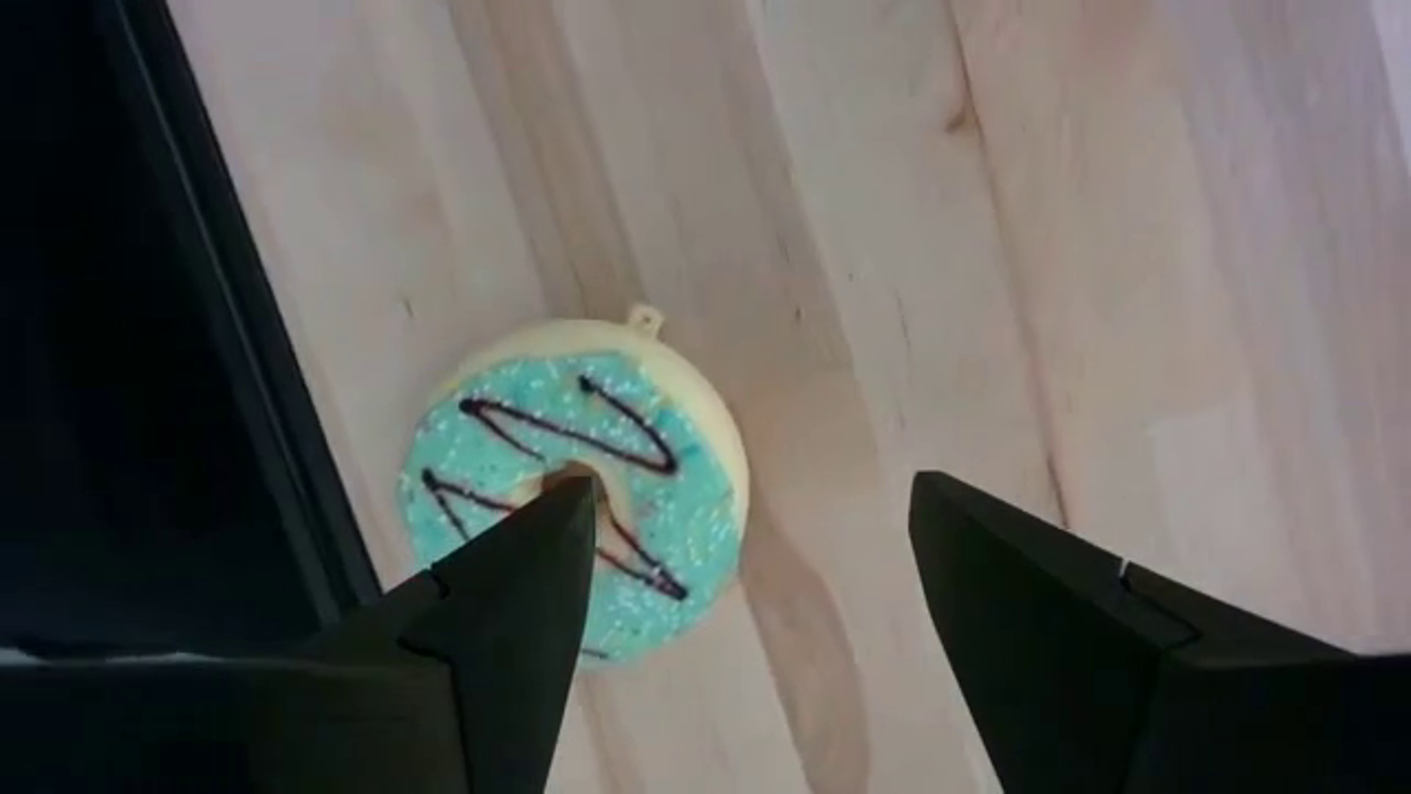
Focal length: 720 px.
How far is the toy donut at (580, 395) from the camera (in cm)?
16.0
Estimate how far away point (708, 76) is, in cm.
17.4
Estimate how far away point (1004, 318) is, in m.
0.174
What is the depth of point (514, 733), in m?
0.073
